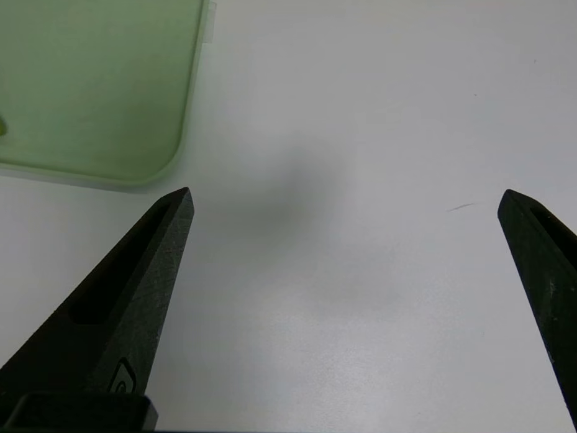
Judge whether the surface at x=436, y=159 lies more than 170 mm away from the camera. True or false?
true
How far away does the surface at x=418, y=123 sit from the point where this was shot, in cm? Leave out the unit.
28.7
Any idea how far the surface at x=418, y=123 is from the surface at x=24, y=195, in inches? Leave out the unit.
10.5
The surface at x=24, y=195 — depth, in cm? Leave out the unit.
26.2
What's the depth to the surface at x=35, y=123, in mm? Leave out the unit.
267
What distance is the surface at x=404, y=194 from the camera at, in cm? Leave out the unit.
28.0
